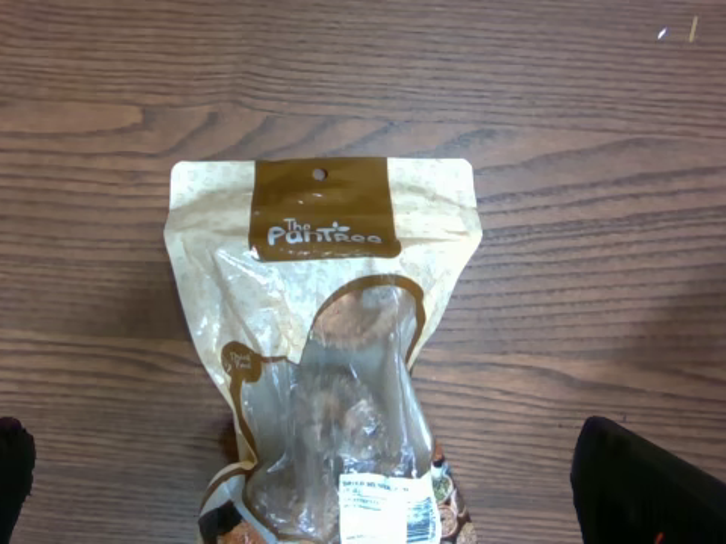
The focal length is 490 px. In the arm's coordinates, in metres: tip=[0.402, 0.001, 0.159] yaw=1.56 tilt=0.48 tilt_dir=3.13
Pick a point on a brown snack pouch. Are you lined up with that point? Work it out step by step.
Brown snack pouch: pixel (322, 247)
Where the gripper would land: (288, 351)
Offset right in the picture ≈ 0.015 m
Offset up in the picture ≈ 0.048 m
Picture right, in the arm's axes = (cos(yaw), sin(yaw)) = (cos(1.56), sin(1.56)) = (0.011, 1.000)
Picture up, in the arm's axes = (-sin(yaw), cos(yaw)) = (-1.000, 0.011)
Move = offset right × picture right + offset up × picture up = 0.015 × (0.011, 1.000) + 0.048 × (-1.000, 0.011) = (-0.048, 0.016) m
Goal = tip + move = (0.402, 0.001) + (-0.048, 0.016) = (0.354, 0.017) m
Distance to move = √((-0.048)² + 0.016²) = 0.051 m
Lined up (within 0.02 m)? 0.051 ≥ 0.02, so no
